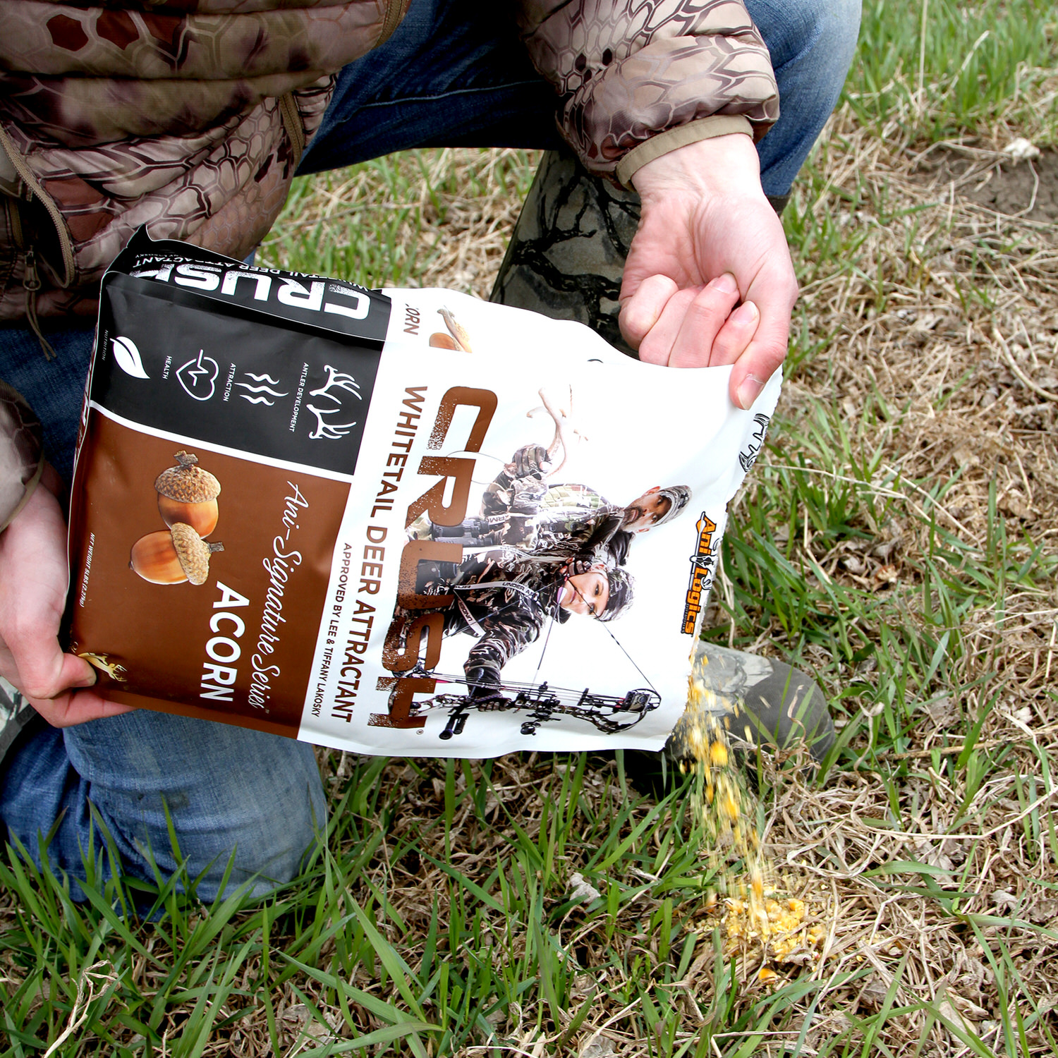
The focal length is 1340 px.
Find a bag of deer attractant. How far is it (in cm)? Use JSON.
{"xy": [388, 512], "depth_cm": 77.1}
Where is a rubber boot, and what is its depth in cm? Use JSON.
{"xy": [573, 247], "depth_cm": 100.1}
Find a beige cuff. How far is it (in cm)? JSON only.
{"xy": [679, 141], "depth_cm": 83.1}
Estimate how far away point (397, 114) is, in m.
0.96
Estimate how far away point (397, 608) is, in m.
0.78
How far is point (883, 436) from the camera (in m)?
1.17
